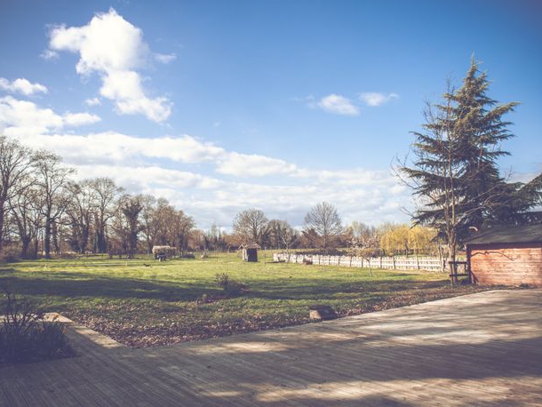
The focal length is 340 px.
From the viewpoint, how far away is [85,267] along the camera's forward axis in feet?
106

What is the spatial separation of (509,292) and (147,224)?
2567 inches

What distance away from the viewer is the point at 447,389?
4863mm

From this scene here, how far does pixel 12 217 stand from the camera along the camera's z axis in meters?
42.8

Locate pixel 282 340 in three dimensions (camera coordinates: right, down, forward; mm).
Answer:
(256, 3213, 7951)

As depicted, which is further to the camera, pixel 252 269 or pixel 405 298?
pixel 252 269

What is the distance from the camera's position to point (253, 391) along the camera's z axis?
195 inches

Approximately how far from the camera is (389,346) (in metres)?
7.22

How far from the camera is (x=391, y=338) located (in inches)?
311

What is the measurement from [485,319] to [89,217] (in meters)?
63.7

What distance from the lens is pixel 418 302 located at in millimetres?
13077

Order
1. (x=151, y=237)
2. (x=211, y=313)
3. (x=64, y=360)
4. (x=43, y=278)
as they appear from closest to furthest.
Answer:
(x=64, y=360) < (x=211, y=313) < (x=43, y=278) < (x=151, y=237)

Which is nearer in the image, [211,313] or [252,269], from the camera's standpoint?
[211,313]

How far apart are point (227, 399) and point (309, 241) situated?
227 feet

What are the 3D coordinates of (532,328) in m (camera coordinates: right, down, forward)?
(6.39, 3.06, 8.41)

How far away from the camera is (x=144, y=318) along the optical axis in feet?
36.9

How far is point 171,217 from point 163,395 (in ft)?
233

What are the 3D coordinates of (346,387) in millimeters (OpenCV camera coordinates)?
(1112, 2708, 5000)

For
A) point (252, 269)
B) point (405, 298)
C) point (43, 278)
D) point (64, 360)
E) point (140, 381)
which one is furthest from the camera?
point (252, 269)

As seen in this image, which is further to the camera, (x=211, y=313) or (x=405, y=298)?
(x=405, y=298)

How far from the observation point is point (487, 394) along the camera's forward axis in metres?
4.66

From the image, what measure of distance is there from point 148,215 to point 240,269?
44.7 m

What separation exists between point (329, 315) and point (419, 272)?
19.9 meters
